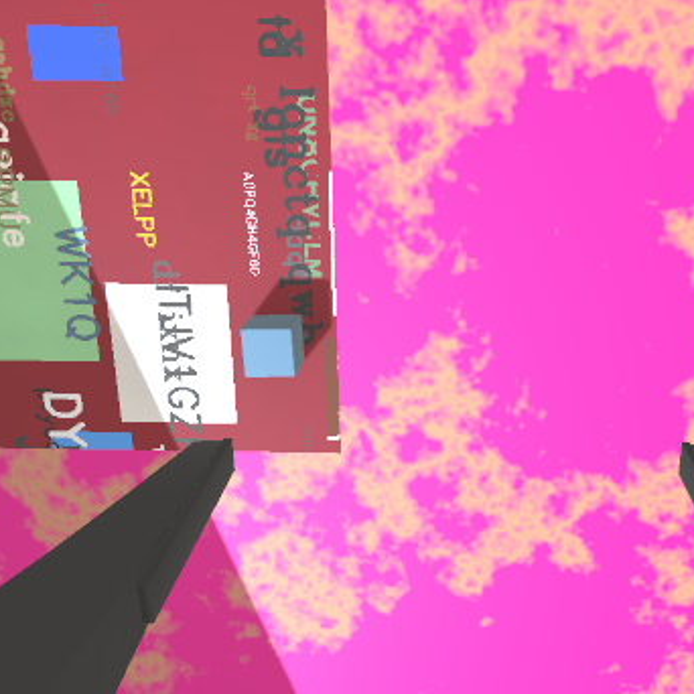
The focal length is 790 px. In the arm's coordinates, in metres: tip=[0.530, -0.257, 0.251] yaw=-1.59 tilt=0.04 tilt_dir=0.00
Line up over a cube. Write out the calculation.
Cube: pixel (272, 345)
Where the gripper would land: (458, 218)
Error right in the image ≈ -0.080 m
Error up in the image ≈ -0.053 m
Image right, in the arm's axes = (cos(yaw), sin(yaw)) = (cos(-1.59), sin(-1.59)) = (-0.019, -1.000)
Image up, in the arm's axes = (-sin(yaw), cos(yaw)) = (1.000, -0.019)
Move = error right * image right + error up * image up = -0.080 * (-0.019, -1.000) + (-0.053) * (1.000, -0.019) = (-0.051, 0.081) m
Target = tip + move = (0.530, -0.257) + (-0.051, 0.081) = (0.479, -0.176) m
Distance to move = sqrt((-0.051)^2 + 0.081^2) = 0.096 m
Lined up to begin with (within 0.02 m)? 0.096 >= 0.02, so no
